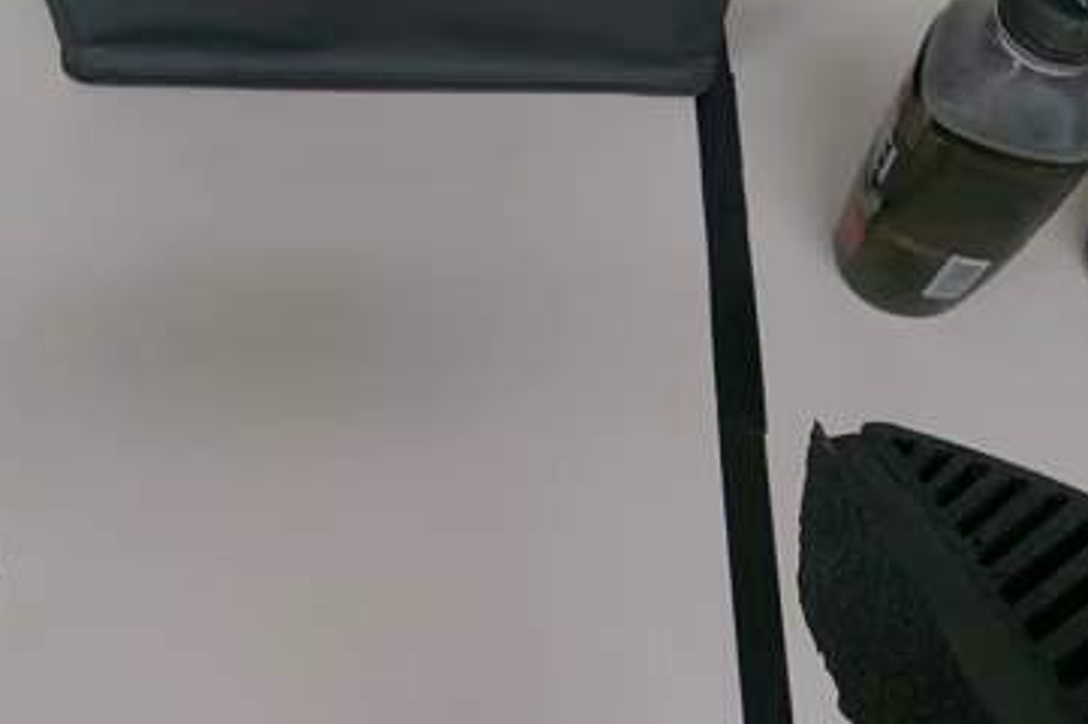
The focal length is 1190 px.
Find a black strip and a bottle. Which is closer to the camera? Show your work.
Black strip: pixel (724, 191), depth ≈ 52.1 cm
Bottle: pixel (1005, 113), depth ≈ 38.2 cm
Depths: 38.2 < 52.1
Closer to the camera: bottle
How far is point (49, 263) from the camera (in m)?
0.50
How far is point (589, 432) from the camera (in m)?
0.47
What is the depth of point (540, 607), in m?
0.44
